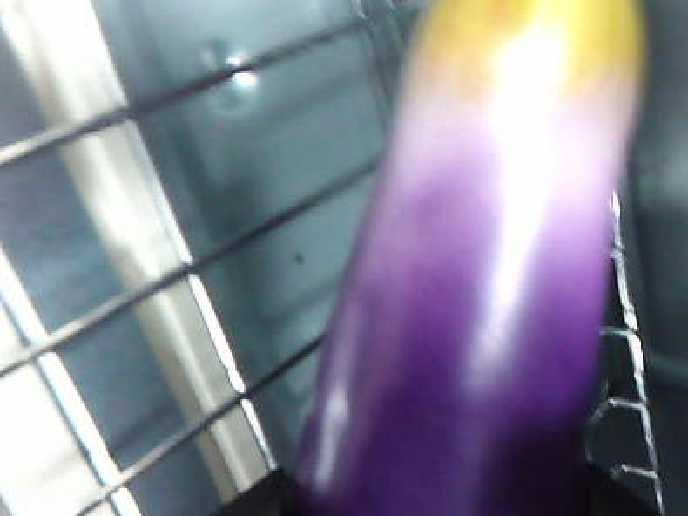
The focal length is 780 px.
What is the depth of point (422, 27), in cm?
10.8
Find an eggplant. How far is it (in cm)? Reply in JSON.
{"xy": [464, 412], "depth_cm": 9.7}
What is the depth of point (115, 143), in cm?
17.9
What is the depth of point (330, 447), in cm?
10.2
